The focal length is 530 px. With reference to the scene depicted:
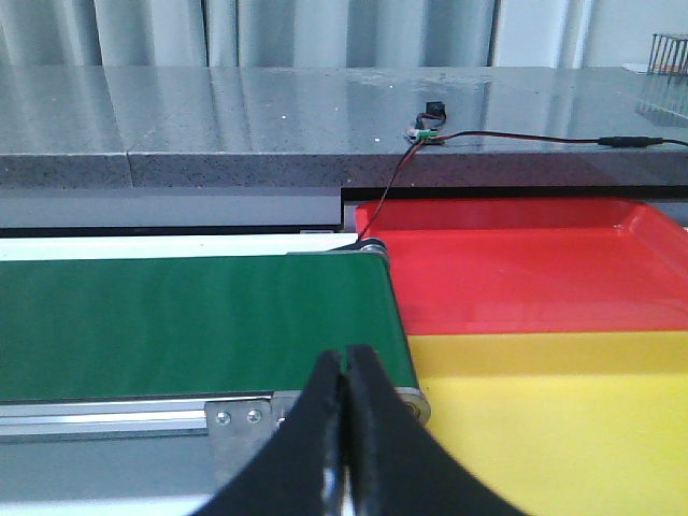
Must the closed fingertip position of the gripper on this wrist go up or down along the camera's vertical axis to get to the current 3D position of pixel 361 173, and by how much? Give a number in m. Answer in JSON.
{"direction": "up", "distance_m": 0.109}

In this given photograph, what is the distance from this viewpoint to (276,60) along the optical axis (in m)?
1.149

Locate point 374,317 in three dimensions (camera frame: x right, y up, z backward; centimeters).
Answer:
(2.1, -4.5, -32.9)

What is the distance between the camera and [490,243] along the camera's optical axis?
576 millimetres

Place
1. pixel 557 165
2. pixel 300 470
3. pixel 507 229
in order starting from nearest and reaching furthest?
pixel 300 470
pixel 557 165
pixel 507 229

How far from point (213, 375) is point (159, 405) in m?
0.030

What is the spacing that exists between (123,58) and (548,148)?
922 mm

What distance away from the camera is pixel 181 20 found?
1.066m

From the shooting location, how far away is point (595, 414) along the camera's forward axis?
1.142ft

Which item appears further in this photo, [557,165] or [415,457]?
[557,165]

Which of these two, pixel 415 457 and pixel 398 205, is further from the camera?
pixel 398 205

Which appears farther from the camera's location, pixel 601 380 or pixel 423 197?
pixel 423 197

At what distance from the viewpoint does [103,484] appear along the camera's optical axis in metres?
0.291

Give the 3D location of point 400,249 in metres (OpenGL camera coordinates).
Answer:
(0.064, -0.004, -0.563)

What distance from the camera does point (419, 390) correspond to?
0.275 metres

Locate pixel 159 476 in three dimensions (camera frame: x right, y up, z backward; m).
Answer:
(-0.098, -0.126, -0.291)

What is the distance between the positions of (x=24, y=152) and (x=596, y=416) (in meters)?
0.566

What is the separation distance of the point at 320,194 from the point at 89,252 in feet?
0.823

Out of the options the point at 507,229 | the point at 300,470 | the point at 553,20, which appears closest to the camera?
the point at 300,470

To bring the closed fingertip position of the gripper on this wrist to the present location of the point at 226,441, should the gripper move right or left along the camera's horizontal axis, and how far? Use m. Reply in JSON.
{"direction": "left", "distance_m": 0.062}

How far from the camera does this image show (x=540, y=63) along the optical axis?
1137 mm

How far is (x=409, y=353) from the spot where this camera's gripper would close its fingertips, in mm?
189

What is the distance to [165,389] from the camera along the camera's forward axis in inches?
10.77

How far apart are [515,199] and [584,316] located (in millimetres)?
175

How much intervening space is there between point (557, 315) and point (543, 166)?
0.180 meters

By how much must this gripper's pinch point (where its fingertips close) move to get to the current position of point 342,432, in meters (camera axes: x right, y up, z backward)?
(-0.003, 0.002, 0.031)

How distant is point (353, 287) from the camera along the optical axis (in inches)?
14.12
